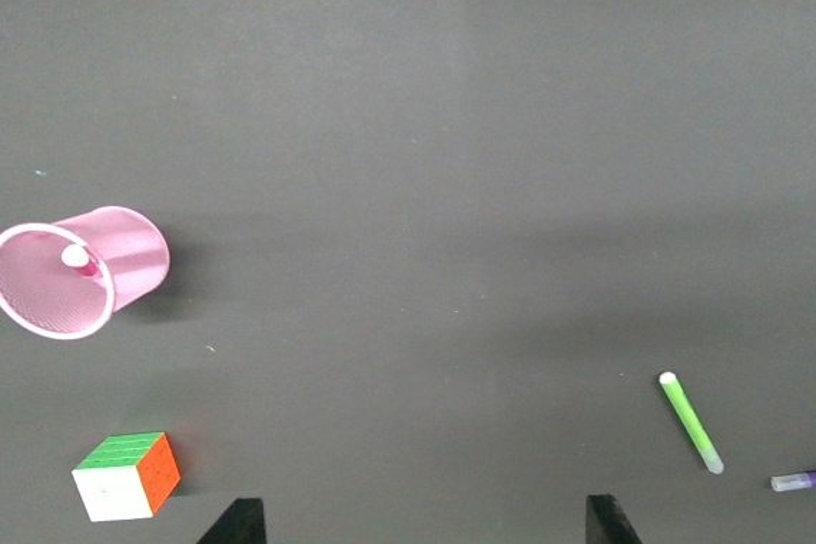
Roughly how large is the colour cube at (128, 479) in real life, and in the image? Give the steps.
Physical span ≈ 8.8 cm
Edges: (114, 437), (141, 518)
Span in the image = √((141 - 114)² + (518 - 437)²) = 85 px
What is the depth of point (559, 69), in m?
0.45
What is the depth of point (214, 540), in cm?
12.7
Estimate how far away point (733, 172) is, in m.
0.48
